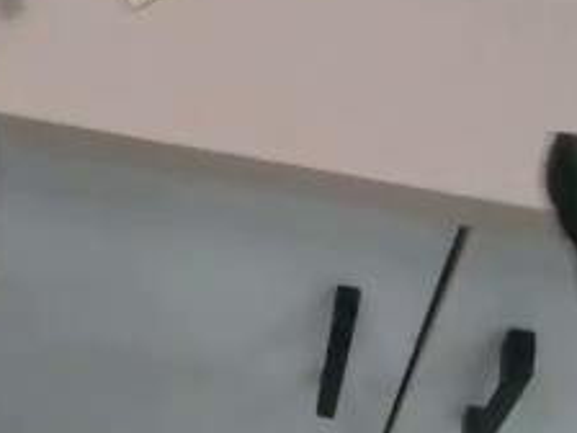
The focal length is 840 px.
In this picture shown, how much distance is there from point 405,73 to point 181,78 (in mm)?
95

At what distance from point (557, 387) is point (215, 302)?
181 millimetres

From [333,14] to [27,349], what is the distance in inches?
11.61

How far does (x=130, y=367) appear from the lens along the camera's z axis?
0.524 m

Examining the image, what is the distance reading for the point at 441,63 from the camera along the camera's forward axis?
14.45 inches

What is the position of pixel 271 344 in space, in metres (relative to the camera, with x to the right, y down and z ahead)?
(-0.010, 0.069, 0.469)

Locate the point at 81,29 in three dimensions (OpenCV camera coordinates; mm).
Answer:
(-91, -83, 362)

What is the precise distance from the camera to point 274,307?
0.434 meters

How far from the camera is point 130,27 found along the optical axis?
1.197 feet

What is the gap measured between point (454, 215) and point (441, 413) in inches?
8.25

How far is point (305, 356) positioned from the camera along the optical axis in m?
0.474

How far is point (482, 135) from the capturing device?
0.340 m

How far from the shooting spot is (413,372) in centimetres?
46.5

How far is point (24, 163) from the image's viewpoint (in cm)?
35.9

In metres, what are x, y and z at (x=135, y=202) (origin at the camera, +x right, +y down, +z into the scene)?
(-0.068, -0.007, 0.372)

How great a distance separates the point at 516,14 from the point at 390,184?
128 millimetres

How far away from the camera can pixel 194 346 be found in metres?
0.485

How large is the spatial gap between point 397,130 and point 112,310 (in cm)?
20.7
